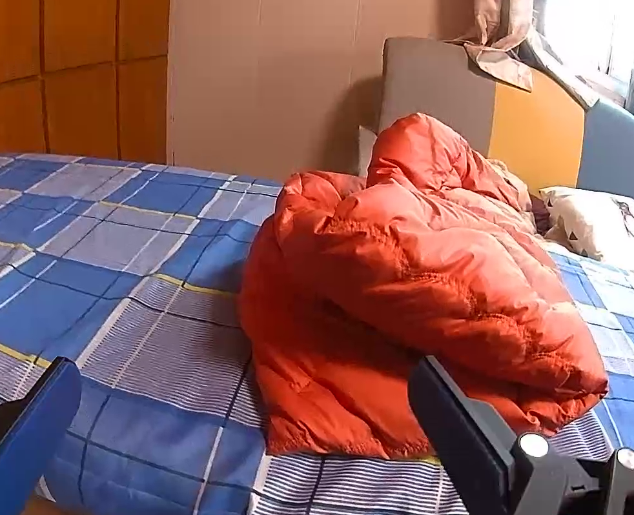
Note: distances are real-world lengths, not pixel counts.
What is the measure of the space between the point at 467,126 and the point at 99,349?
120.7 centimetres

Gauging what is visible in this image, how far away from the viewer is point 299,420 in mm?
276

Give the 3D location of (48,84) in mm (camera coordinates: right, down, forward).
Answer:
(-801, -542, 936)

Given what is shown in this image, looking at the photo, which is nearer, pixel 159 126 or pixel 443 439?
pixel 443 439

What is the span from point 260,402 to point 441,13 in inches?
59.97

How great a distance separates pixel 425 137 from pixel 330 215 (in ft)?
0.735

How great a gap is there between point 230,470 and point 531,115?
1.341m

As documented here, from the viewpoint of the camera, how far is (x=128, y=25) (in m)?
1.217

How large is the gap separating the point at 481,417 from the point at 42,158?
908 millimetres

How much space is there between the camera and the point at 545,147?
1164 millimetres

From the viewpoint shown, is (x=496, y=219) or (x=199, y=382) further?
(x=496, y=219)

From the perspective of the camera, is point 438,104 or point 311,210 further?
point 438,104

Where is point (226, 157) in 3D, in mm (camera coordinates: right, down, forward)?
(-394, -447, 1700)

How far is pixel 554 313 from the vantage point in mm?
280

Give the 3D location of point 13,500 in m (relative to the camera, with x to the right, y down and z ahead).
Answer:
(-0.065, 0.057, 0.058)

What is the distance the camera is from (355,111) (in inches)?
59.87

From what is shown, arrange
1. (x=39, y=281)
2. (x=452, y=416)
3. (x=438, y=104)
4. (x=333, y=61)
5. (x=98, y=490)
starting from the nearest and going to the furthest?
(x=452, y=416) < (x=98, y=490) < (x=39, y=281) < (x=438, y=104) < (x=333, y=61)

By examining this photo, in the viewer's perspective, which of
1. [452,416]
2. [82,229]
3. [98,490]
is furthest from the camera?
[82,229]

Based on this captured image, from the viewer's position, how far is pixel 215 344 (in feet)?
1.142

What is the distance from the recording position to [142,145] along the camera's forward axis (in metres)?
1.545

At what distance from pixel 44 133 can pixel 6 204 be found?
25.61 inches

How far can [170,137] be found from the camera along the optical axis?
1707 mm

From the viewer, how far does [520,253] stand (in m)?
0.334
